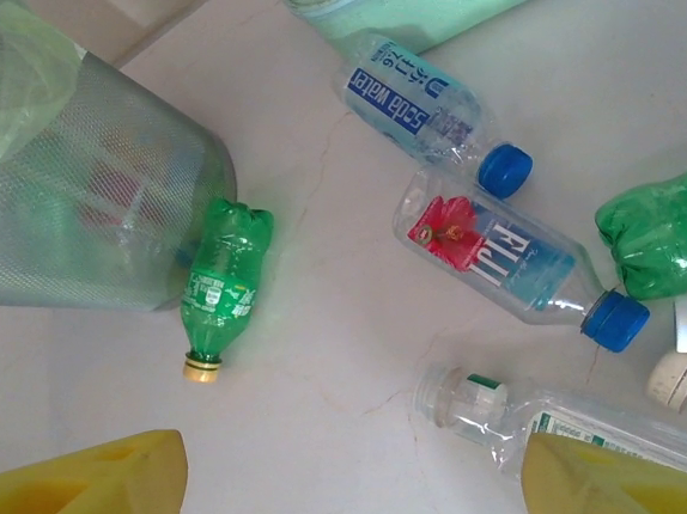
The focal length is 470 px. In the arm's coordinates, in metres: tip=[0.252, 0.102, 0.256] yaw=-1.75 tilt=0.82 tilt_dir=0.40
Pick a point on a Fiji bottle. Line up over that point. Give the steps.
Fiji bottle: pixel (494, 251)
Where the gripper would land: (528, 406)
Gap right in the image ≈ -0.014 m
Gap up in the image ≈ 0.089 m
Image right, in the arm's axes = (cos(yaw), sin(yaw)) = (cos(-1.75), sin(-1.75)) = (-0.178, -0.984)
Image up, in the arm's axes = (-sin(yaw), cos(yaw)) = (0.984, -0.178)
Move = gap right × image right + gap up × image up = -0.014 × (-0.178, -0.984) + 0.089 × (0.984, -0.178) = (0.090, -0.002) m
Target = tip + move = (0.252, 0.102) + (0.090, -0.002) = (0.342, 0.100) m
Distance to move = √(0.090² + (-0.002)²) = 0.090 m
Lined up already (within 0.02 m)? 0.090 ≥ 0.02, so no
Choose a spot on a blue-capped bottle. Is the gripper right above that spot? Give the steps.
Blue-capped bottle: pixel (417, 102)
Where the gripper would land: (528, 406)
Gap right in the image ≈ -0.058 m
Gap up in the image ≈ 0.196 m
Image right, in the arm's axes = (cos(yaw), sin(yaw)) = (cos(-1.75), sin(-1.75)) = (-0.178, -0.984)
Image up, in the arm's axes = (-sin(yaw), cos(yaw)) = (0.984, -0.178)
Move = gap right × image right + gap up × image up = -0.058 × (-0.178, -0.984) + 0.196 × (0.984, -0.178) = (0.203, 0.022) m
Target = tip + move = (0.252, 0.102) + (0.203, 0.022) = (0.455, 0.124) m
Distance to move = √(0.203² + 0.022²) = 0.204 m
Lined up (within 0.02 m)? 0.204 ≥ 0.02, so no
